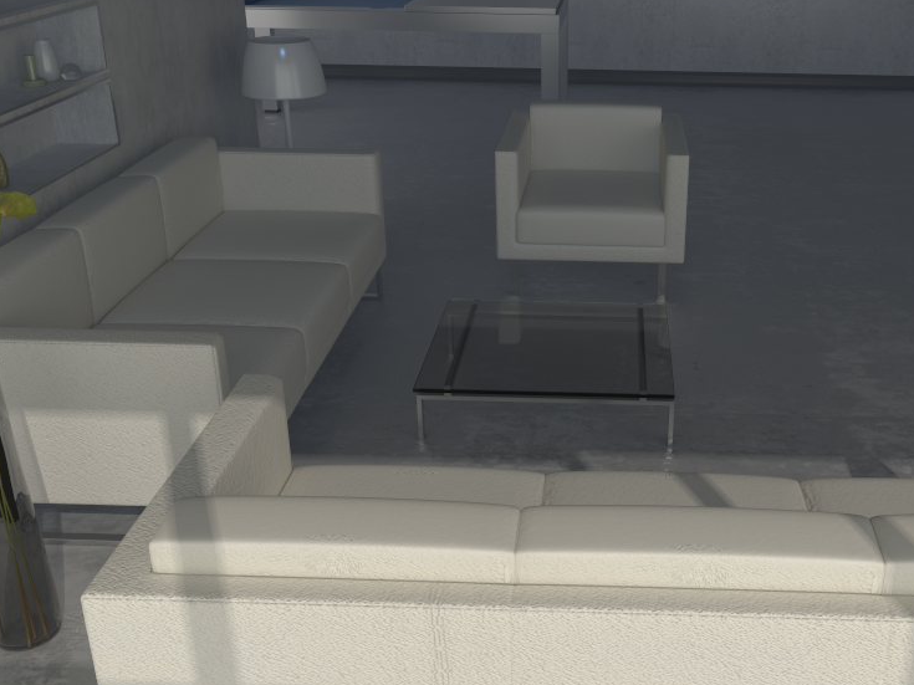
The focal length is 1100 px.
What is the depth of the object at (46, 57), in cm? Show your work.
Opposite edges: (42, 38), (50, 82)
True size ≈ 14.3 cm
Size in the image = √((50 - 42)² + (82 - 38)²) = 45 px
Distance from the camera = focal length · true size / size in the image = 1100 · 14.3 / 45 = 349.6 cm
